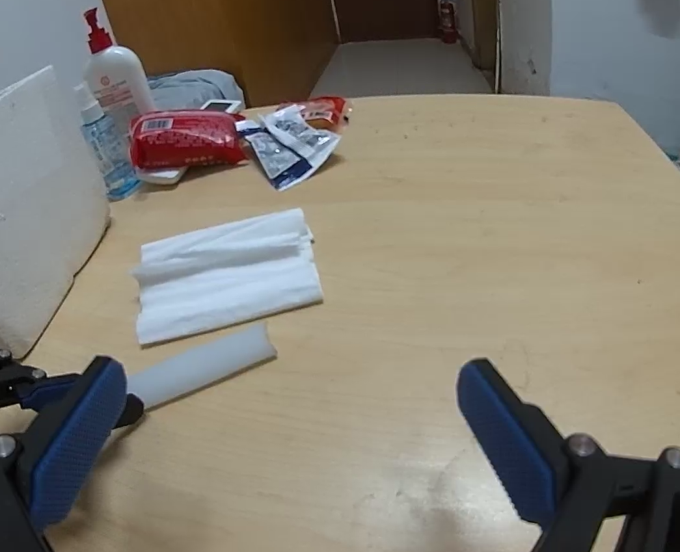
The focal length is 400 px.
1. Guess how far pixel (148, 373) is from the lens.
19.4 centimeters.
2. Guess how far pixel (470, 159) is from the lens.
32.2 centimeters.
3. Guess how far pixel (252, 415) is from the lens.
18.5 centimeters.
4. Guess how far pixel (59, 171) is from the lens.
24.8 centimeters.
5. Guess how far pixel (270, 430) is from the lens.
17.9 centimeters.
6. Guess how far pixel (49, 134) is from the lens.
23.2 centimeters.
